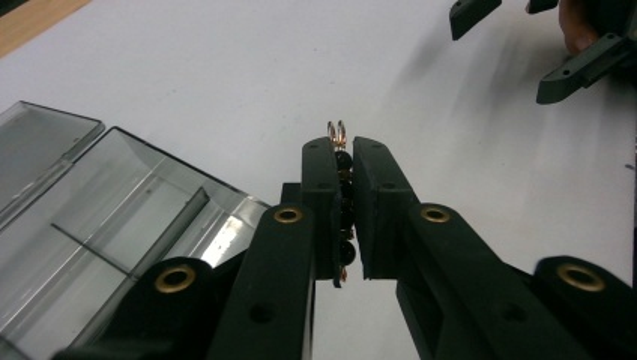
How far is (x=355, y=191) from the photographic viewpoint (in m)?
0.105

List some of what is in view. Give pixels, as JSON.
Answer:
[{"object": "clear box", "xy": [113, 218]}, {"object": "bracelet", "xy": [343, 161]}]

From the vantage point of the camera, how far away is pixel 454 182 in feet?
0.739

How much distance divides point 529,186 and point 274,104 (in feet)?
0.645

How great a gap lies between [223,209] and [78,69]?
0.670ft

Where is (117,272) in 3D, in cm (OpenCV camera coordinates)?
(-11.9, 5.4, 19.1)

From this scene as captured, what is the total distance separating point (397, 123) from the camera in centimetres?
25.2

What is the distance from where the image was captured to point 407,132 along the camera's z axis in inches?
9.74

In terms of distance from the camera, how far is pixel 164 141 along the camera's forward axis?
245 millimetres

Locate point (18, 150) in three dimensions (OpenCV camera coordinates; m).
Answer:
(-0.221, -0.022, 0.239)

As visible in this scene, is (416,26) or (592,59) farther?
(416,26)

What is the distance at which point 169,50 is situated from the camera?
0.298 meters

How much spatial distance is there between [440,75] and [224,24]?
21.0 cm

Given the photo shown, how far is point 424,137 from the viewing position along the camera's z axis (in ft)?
0.804

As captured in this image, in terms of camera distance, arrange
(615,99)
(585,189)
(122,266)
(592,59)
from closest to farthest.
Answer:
(592,59), (122,266), (585,189), (615,99)

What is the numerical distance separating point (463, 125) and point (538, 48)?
0.126 meters

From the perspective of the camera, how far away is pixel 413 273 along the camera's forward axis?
0.252 feet

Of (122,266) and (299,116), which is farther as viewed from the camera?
(299,116)
